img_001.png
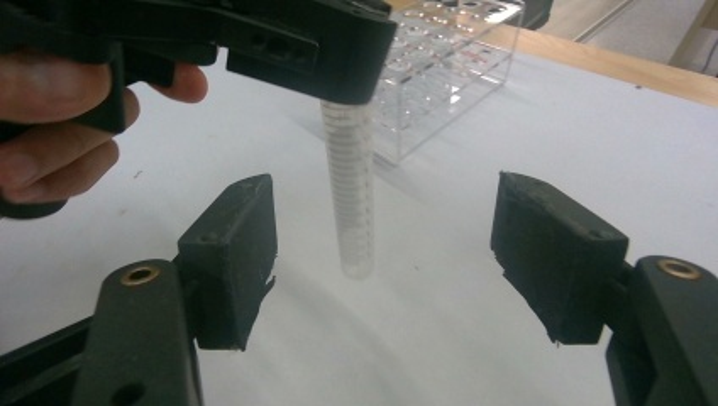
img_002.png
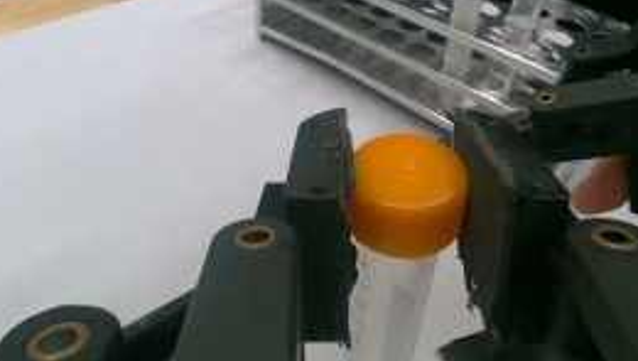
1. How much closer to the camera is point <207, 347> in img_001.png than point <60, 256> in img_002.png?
17.1 centimeters
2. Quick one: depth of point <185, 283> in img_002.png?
24.2 centimeters
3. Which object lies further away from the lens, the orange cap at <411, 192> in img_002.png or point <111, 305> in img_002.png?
point <111, 305> in img_002.png
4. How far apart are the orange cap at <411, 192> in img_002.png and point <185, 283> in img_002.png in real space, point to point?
17.2 centimeters
